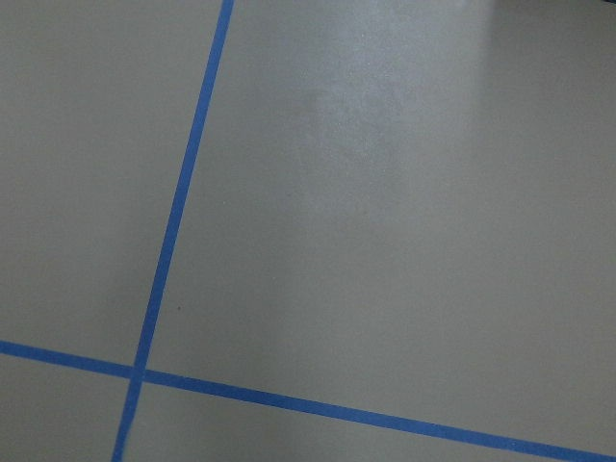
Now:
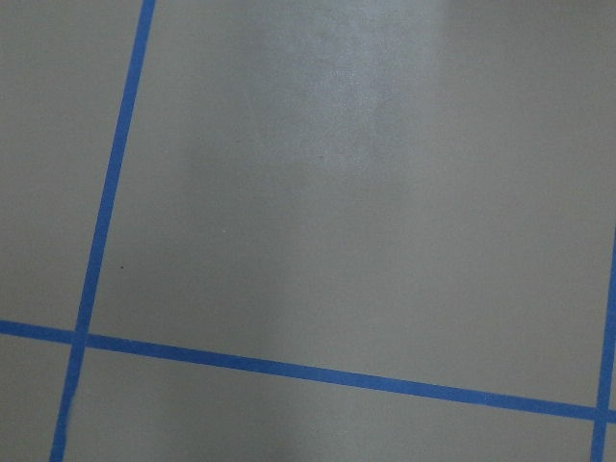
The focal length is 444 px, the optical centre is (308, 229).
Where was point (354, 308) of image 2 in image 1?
[392, 354]
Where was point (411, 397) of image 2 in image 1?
[443, 440]
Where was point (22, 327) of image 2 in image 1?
[86, 361]
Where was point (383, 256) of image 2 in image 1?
[419, 306]
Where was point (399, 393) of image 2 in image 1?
[432, 436]
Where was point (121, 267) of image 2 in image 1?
[178, 308]
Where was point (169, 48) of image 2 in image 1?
[229, 109]
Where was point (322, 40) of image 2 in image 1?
[368, 105]
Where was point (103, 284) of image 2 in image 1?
[161, 323]
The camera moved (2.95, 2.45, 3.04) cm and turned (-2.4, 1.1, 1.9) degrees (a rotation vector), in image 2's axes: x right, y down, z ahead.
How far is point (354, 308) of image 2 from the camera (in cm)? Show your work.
Match in image 1: (392, 354)
Lens distortion: small
With the camera's turn undone = (392, 354) rotated by (2.4, -1.1, -1.9) degrees = (386, 331)
Disparity in x = 386 - 354 = 32 px
Pixels from centre = 386 - 308 = 78 px
Depth = (focal length × move right - pixels from centre × move ahead) / disparity = (444 × 2.95 - 78 × 3.04) / 32 = (1309.8 - 237.12) / 32 = 1072.68 / 32 = 33.5 cm
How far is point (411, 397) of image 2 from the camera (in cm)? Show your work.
Match in image 1: (443, 440)
Lens distortion: small
With the camera's turn undone = (443, 440) rotated by (2.4, -1.1, -1.9) degrees = (438, 412)
Disparity in x = 438 - 411 = 27 px
Pixels from centre = 438 - 308 = 130 px
Depth = (focal length × move right - pixels from centre × move ahead) / disparity = (444 × 2.95 - 130 × 3.04) / 27 = (1309.8 - 395.2) / 27 = 914.6 / 27 = 33.9 cm
